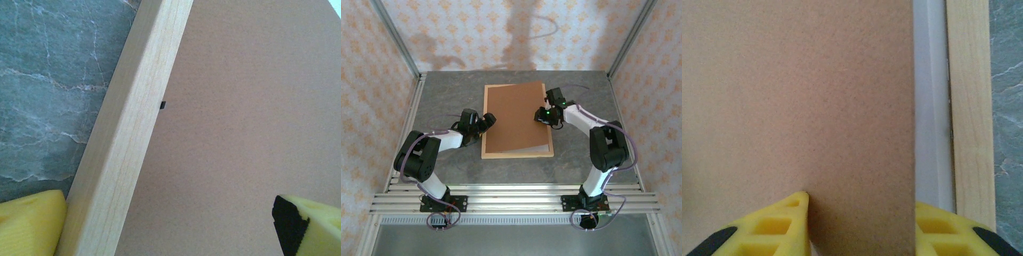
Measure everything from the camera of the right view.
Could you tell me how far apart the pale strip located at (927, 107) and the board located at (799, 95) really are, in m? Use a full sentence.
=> The direct distance between the pale strip located at (927, 107) and the board located at (799, 95) works out to 0.080 m.
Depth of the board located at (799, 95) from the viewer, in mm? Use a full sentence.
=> The depth of the board located at (799, 95) is 84 mm.
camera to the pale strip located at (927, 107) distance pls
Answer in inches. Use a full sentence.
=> The pale strip located at (927, 107) has a depth from the camera of 5.0 in.
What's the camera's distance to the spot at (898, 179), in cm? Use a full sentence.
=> The camera is separated from the spot at (898, 179) by 6.0 cm.
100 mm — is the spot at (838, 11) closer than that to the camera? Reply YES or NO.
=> YES
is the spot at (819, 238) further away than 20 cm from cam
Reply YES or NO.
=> NO
